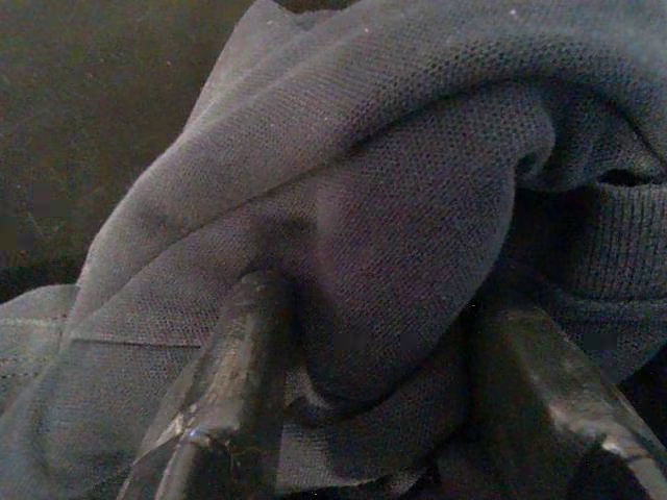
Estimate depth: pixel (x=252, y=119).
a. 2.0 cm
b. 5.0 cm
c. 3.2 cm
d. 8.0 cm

d

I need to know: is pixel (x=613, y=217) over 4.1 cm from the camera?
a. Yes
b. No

a

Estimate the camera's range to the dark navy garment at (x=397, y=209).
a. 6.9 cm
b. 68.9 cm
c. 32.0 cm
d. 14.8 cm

a

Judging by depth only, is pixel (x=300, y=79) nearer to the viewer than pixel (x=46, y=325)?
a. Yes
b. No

a

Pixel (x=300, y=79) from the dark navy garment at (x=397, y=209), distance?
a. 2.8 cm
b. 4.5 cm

a

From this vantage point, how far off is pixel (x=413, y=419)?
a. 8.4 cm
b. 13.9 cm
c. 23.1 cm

a

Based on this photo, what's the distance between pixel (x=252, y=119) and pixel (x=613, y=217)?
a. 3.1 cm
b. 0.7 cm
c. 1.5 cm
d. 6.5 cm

d

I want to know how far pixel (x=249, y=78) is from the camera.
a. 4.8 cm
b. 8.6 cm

b

